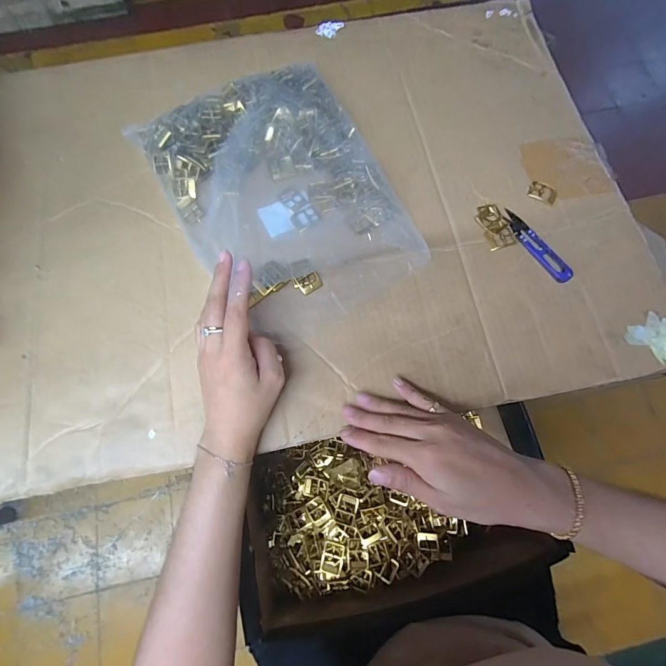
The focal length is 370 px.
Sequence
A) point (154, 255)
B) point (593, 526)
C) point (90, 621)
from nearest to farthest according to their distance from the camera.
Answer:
point (593, 526) → point (154, 255) → point (90, 621)

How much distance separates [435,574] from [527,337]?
29.3 centimetres

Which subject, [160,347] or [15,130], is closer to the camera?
[160,347]

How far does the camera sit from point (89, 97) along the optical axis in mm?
465

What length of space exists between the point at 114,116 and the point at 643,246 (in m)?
0.643

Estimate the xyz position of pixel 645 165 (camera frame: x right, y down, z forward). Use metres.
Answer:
(1.132, -0.607, 1.331)

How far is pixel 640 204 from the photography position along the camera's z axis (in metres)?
1.305

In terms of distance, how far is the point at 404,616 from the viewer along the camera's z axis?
42.0 centimetres

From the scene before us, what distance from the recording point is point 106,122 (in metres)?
0.458

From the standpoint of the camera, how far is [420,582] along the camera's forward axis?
0.424 m

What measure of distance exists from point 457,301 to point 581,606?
100.0cm

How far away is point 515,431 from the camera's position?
42.9cm

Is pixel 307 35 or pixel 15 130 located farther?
pixel 307 35

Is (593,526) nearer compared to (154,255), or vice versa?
(593,526)

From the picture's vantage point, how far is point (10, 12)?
143.9 centimetres

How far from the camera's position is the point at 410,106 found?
18.15 inches

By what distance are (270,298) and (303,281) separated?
0.129 feet

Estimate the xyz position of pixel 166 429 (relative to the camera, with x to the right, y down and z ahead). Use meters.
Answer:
(-0.159, 0.092, 0.350)

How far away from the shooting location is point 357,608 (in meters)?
0.406

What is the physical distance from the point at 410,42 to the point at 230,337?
478mm

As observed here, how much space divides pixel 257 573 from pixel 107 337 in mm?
299

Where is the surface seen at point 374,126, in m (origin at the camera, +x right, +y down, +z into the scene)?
(0.051, -0.250, 0.446)

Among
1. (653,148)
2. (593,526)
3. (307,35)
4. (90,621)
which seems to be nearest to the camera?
(593,526)
